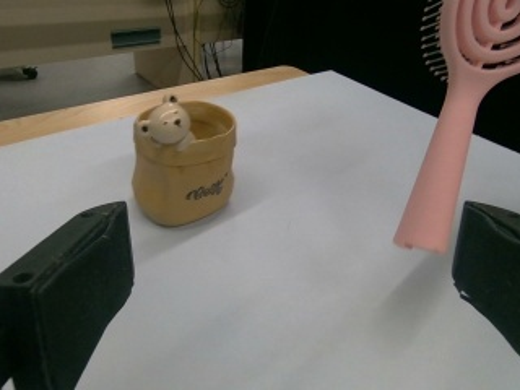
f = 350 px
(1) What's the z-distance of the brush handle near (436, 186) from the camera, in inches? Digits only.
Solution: 8.0
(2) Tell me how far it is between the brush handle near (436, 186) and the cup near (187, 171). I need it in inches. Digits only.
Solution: 6.5
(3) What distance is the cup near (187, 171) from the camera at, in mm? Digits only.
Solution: 258
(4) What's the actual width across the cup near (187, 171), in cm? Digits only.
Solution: 7.3
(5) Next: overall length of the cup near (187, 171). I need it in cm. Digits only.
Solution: 10.3
